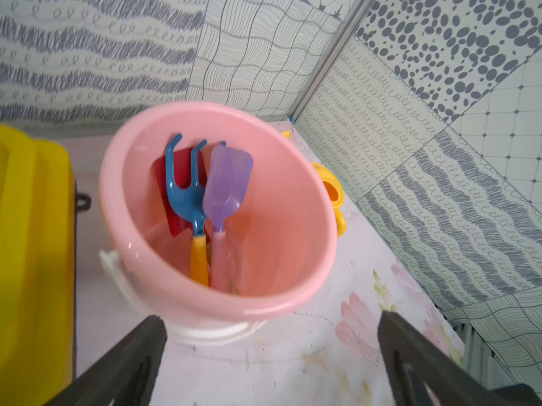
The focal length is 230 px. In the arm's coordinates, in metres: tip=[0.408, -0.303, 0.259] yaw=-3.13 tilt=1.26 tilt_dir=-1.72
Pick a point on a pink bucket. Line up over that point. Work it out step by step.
Pink bucket: at (232, 306)
Going straight down, the gripper lands at: (180, 388)
Offset right in the image ≈ -0.002 m
Offset up in the image ≈ 0.025 m
Image right, in the arm's axes = (cos(yaw), sin(yaw)) = (cos(-3.13), sin(-3.13)) = (-1.000, -0.012)
Image up, in the arm's axes = (-sin(yaw), cos(yaw)) = (0.012, -1.000)
Move = offset right * image right + offset up * image up = -0.002 * (-1.000, -0.012) + 0.025 * (0.012, -1.000) = (0.002, -0.025) m
Target = tip + move = (0.408, -0.303) + (0.002, -0.025) = (0.410, -0.328) m
Length of the move = sqrt(0.002^2 + (-0.025)^2) = 0.025 m
Already lined up (within 0.02 m)? 0.025 >= 0.02, so no
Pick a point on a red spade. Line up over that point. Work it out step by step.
Red spade: at (179, 165)
Going straight down, the gripper lands at: (180, 388)
Offset right in the image ≈ -0.068 m
Offset up in the image ≈ 0.173 m
Image right, in the arm's axes = (cos(yaw), sin(yaw)) = (cos(-3.13), sin(-3.13)) = (-1.000, -0.012)
Image up, in the arm's axes = (-sin(yaw), cos(yaw)) = (0.012, -1.000)
Move = offset right * image right + offset up * image up = -0.068 * (-1.000, -0.012) + 0.173 * (0.012, -1.000) = (0.070, -0.172) m
Target = tip + move = (0.408, -0.303) + (0.070, -0.172) = (0.478, -0.475) m
Length of the move = sqrt(0.070^2 + (-0.172)^2) = 0.186 m
Already lined up (within 0.02 m)? 0.186 >= 0.02, so no
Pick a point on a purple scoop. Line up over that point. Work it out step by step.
Purple scoop: at (228, 175)
Going straight down, the gripper lands at: (180, 388)
Offset right in the image ≈ -0.012 m, ignoring height (the point only appears right of the landing spot because of the viewpoint)
Offset up in the image ≈ 0.181 m
Image right, in the arm's axes = (cos(yaw), sin(yaw)) = (cos(-3.13), sin(-3.13)) = (-1.000, -0.012)
Image up, in the arm's axes = (-sin(yaw), cos(yaw)) = (0.012, -1.000)
Move = offset right * image right + offset up * image up = -0.012 * (-1.000, -0.012) + 0.181 * (0.012, -1.000) = (0.014, -0.181) m
Target = tip + move = (0.408, -0.303) + (0.014, -0.181) = (0.422, -0.484) m
Length of the move = sqrt(0.014^2 + (-0.181)^2) = 0.182 m
Already lined up (within 0.02 m)? 0.182 >= 0.02, so no
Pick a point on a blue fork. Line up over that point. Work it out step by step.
Blue fork: at (186, 193)
Going straight down, the gripper lands at: (180, 388)
Offset right in the image ≈ -0.051 m, ignoring height (the point only appears right of the landing spot because of the viewpoint)
Offset up in the image ≈ 0.153 m
Image right, in the arm's axes = (cos(yaw), sin(yaw)) = (cos(-3.13), sin(-3.13)) = (-1.000, -0.012)
Image up, in the arm's axes = (-sin(yaw), cos(yaw)) = (0.012, -1.000)
Move = offset right * image right + offset up * image up = -0.051 * (-1.000, -0.012) + 0.153 * (0.012, -1.000) = (0.053, -0.152) m
Target = tip + move = (0.408, -0.303) + (0.053, -0.152) = (0.461, -0.455) m
Length of the move = sqrt(0.053^2 + (-0.152)^2) = 0.161 m
Already lined up (within 0.02 m)? 0.161 >= 0.02, so no
